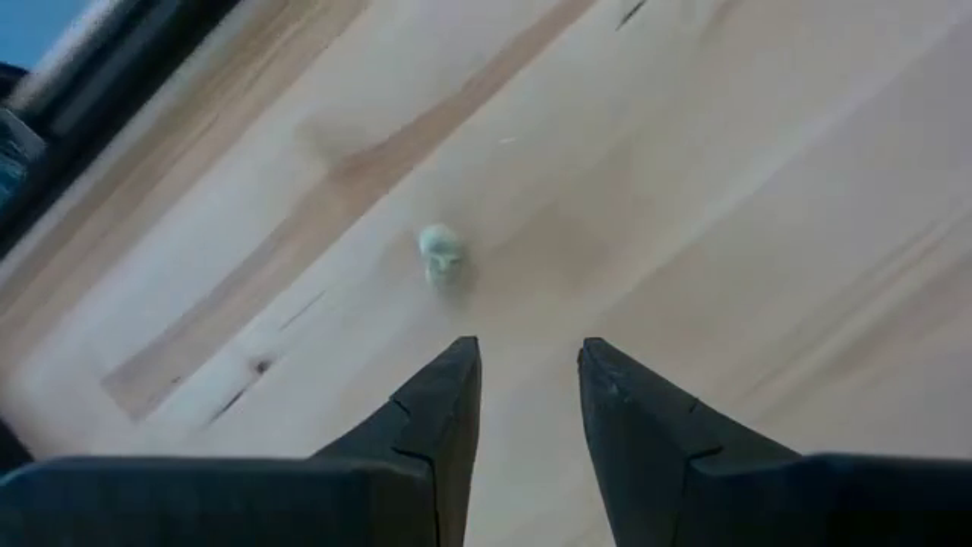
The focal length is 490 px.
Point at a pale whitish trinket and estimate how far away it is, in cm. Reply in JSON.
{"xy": [441, 243], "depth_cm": 18.8}
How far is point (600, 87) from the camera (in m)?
0.176
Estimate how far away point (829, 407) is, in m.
0.175
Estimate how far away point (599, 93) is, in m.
0.176
